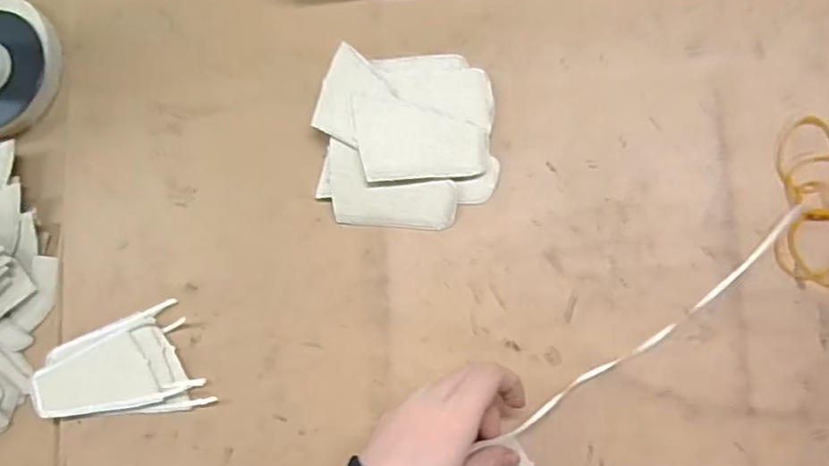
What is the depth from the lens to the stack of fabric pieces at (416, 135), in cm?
38.5
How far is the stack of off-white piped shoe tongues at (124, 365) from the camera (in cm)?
40.5
